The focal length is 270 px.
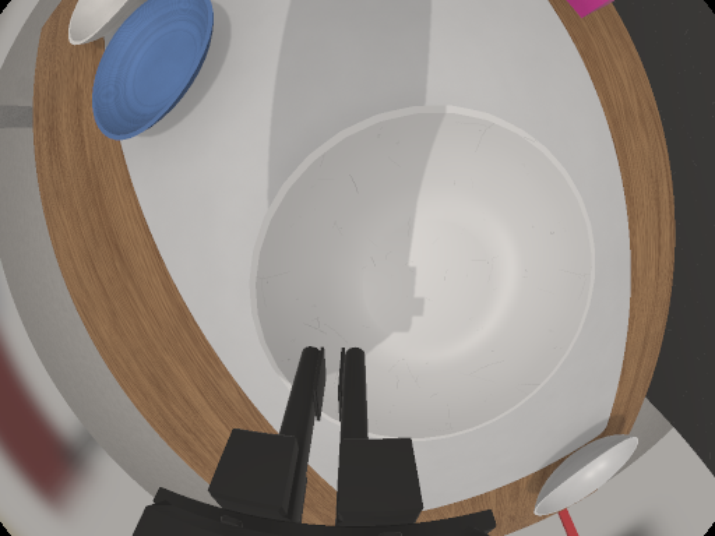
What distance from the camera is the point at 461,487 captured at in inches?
8.20

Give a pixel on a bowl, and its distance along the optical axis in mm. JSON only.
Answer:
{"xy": [426, 268], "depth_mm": 138}

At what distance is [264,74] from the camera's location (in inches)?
4.52

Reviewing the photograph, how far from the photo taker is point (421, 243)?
0.134 meters

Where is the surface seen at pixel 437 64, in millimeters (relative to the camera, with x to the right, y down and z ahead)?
(42, -106, 110)

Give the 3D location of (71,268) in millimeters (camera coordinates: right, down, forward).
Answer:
(-273, 1, 157)

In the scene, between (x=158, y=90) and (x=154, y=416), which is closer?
(x=158, y=90)

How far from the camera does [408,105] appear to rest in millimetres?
118

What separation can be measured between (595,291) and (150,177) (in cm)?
31.0

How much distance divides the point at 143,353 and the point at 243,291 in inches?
5.25

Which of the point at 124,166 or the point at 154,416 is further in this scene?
the point at 154,416

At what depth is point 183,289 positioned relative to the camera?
153 mm

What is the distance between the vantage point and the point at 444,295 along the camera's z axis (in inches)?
5.57

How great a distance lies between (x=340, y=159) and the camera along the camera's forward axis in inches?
3.93

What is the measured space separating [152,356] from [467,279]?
0.242 m

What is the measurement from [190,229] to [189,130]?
2.36 inches

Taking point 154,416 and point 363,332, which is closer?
point 363,332

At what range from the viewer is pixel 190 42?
103 millimetres
